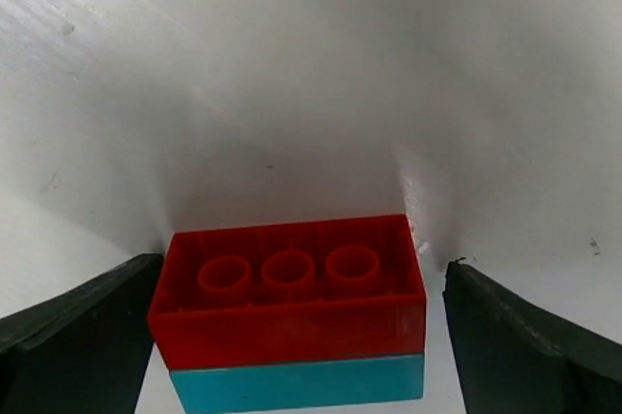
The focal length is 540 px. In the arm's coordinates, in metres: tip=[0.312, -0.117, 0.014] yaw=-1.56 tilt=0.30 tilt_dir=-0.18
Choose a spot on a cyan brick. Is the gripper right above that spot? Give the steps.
Cyan brick: at (297, 384)
Where the gripper would land: (300, 271)
Offset right in the image ≈ -0.001 m
Offset up in the image ≈ -0.014 m
Image right, in the arm's axes = (cos(yaw), sin(yaw)) = (cos(-1.56), sin(-1.56)) = (0.011, -1.000)
Image up, in the arm's axes = (-sin(yaw), cos(yaw)) = (1.000, 0.011)
Move = offset right * image right + offset up * image up = -0.001 * (0.011, -1.000) + (-0.014) * (1.000, 0.011) = (-0.014, 0.001) m
New position = tip + move = (0.312, -0.117) + (-0.014, 0.001) = (0.298, -0.116) m
Distance to move = sqrt((-0.014)^2 + 0.001^2) = 0.014 m
Lined up (within 0.02 m)? 0.014 < 0.02, so yes
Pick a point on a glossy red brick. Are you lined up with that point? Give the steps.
Glossy red brick: at (290, 303)
Where the gripper would land: (300, 271)
Offset right in the image ≈ -0.002 m
Offset up in the image ≈ 0.010 m (measured in the arm's xy plane; from this camera angle, the point appears below the landing spot)
Image right, in the arm's axes = (cos(yaw), sin(yaw)) = (cos(-1.56), sin(-1.56)) = (0.011, -1.000)
Image up, in the arm's axes = (-sin(yaw), cos(yaw)) = (1.000, 0.011)
Move = offset right * image right + offset up * image up = -0.002 * (0.011, -1.000) + 0.010 * (1.000, 0.011) = (0.010, 0.002) m
New position = tip + move = (0.312, -0.117) + (0.010, 0.002) = (0.322, -0.115) m
Distance to move = sqrt(0.010^2 + 0.002^2) = 0.010 m
Lined up (within 0.02 m)? 0.010 < 0.02, so yes
